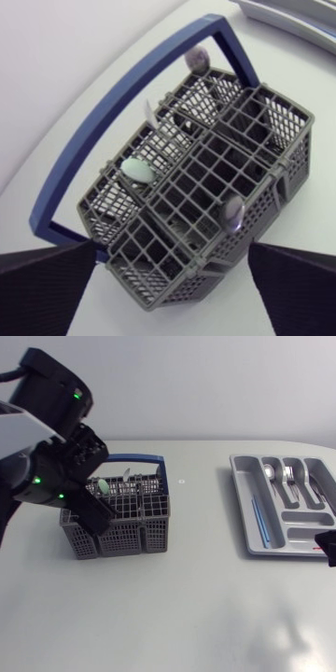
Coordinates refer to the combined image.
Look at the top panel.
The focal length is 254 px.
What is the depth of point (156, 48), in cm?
14.7
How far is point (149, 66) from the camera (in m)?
0.14
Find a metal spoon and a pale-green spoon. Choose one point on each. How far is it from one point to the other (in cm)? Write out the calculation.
Metal spoon: at (233, 213), depth ≈ 16.7 cm
Pale-green spoon: at (138, 169), depth ≈ 22.1 cm
Gap in the image plane ≈ 7.8 cm
Depth gap = 22.1 − 16.7 = 5.4 cm
Straight-line distance = √(gap in the image plane² + depth gap²) = √(7.8² + 5.4²) = 9.5 cm
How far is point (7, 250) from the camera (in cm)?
52.5
